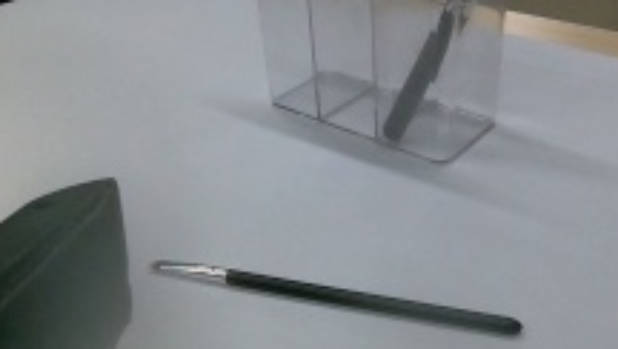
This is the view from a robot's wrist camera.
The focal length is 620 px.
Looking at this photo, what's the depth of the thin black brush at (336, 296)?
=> 9.4 in
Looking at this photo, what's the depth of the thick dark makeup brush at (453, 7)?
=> 10.4 in
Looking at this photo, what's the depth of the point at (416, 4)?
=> 10.7 in
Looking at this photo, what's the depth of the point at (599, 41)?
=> 18.9 in
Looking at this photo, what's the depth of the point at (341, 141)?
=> 13.3 in
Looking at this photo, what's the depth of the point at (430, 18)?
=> 10.6 in
